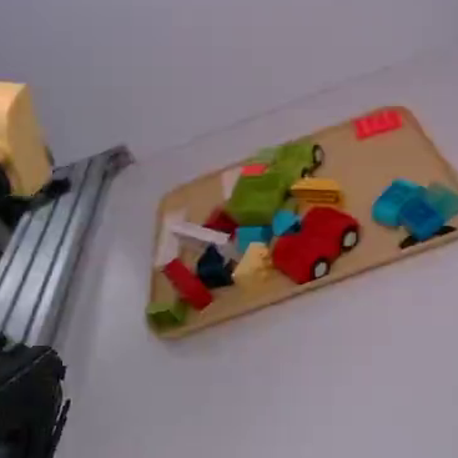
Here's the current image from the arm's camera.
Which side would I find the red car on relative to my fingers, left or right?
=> right
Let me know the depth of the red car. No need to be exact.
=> 52 cm
